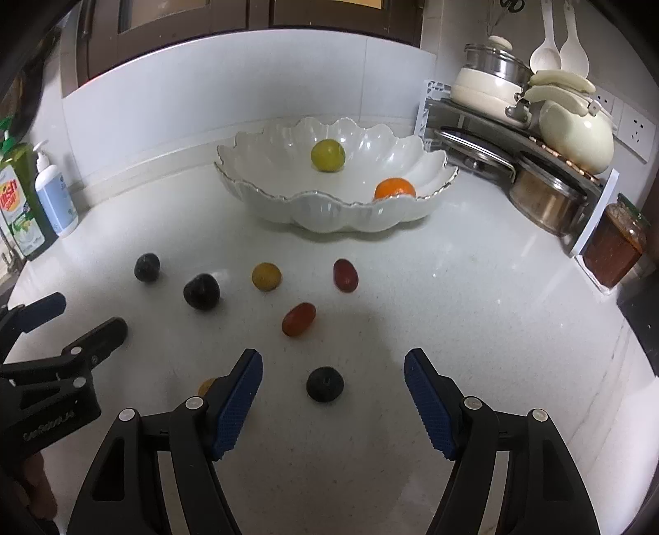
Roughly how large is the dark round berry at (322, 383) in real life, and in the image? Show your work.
Physical size ≈ 2.1 cm
Opposite edges: (311, 372), (337, 397)
Size in pixels = √((337 − 311)² + (397 − 372)²) = 36 px
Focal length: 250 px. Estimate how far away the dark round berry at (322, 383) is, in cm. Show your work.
Distance = focal length × physical size / size in pixels = 250 × 2.1 / 36 = 14.6 cm
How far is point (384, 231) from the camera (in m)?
0.26
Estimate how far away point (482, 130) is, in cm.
48.6
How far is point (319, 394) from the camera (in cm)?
13.7
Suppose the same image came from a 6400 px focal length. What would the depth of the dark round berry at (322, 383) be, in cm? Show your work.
Distance = focal length × physical size / size in pixels = 6400 × 2.1 / 36 = 373.3 cm
